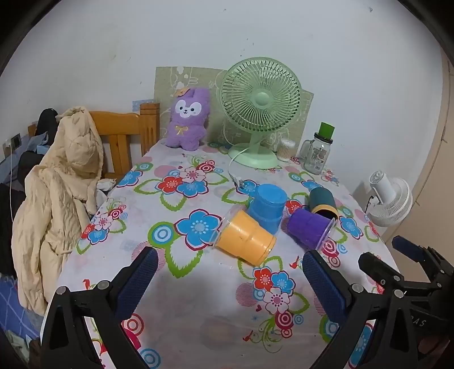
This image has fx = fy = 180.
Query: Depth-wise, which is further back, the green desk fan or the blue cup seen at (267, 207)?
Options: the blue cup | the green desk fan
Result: the green desk fan
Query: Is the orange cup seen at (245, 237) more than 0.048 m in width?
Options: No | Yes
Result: Yes
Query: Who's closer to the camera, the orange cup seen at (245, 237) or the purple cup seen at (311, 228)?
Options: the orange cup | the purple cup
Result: the orange cup
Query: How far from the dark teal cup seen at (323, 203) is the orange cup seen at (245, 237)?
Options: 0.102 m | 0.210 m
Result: 0.210 m
